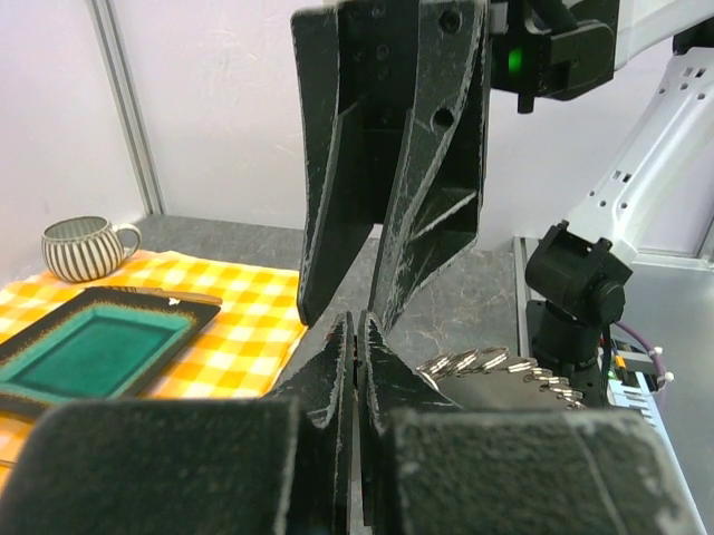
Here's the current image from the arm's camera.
Does the camera see the spot at (624, 212) at a greater distance than the spot at (336, 187)? True or false? True.
Could you estimate how far the spot at (291, 163) is from the camera, in centimeters? Round it. Digits only. 80
For this image, determine the depth of the spot at (592, 473). Use centimeters. Round it. Digits only. 3
How do the spot at (49, 259) and the spot at (241, 97) compare, which is closer to the camera? spot at (49, 259)
Between the spot at (579, 383) and the spot at (241, 97), what's the distance, in centimeters? Round it. Digits only. 68
Distance of the spot at (579, 383) from camera < 100 cm? True or false? True.
